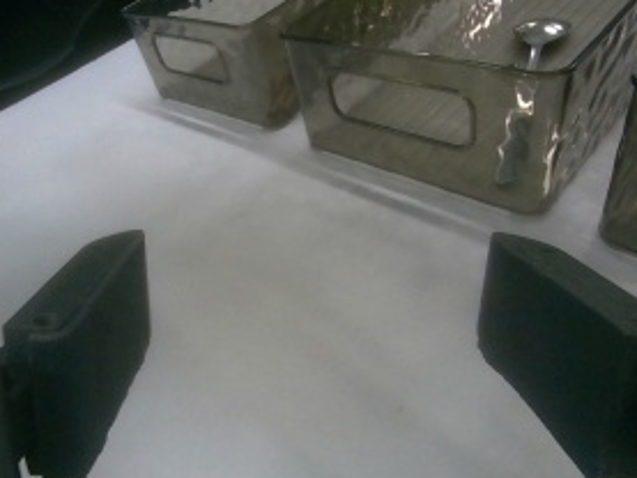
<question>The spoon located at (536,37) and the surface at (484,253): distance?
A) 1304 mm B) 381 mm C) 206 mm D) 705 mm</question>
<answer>C</answer>
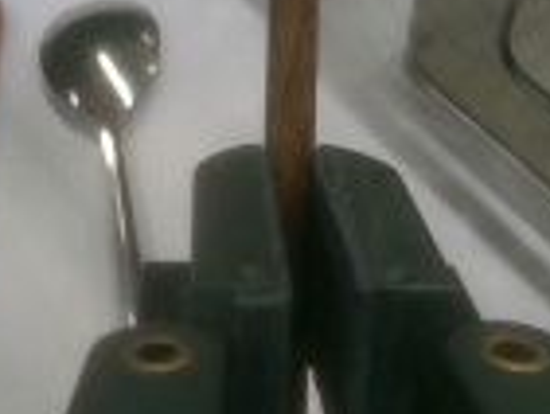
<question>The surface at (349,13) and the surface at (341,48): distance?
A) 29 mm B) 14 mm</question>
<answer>B</answer>
